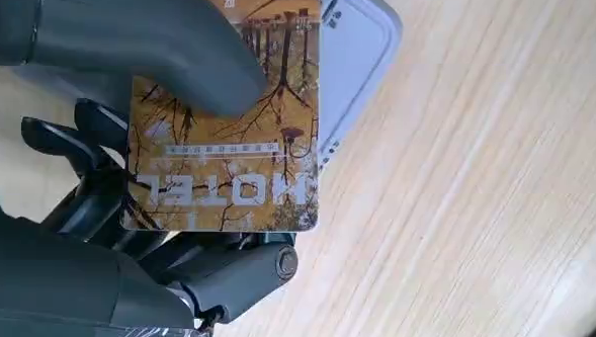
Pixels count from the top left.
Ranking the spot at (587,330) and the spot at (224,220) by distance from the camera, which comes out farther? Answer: the spot at (587,330)
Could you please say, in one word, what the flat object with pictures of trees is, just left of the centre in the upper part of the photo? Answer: Card
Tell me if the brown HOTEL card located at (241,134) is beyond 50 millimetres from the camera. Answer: yes
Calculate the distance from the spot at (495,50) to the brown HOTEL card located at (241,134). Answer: 153 millimetres
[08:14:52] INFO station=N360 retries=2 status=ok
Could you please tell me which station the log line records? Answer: The log line records station N360.
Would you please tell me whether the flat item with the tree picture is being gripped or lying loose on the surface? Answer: It is being gripped by the dark robotic fingers.
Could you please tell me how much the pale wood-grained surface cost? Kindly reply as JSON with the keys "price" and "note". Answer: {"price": null, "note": "I'm sorry, but the price can't be told from the photo."}
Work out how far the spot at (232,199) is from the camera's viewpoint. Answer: 115 millimetres
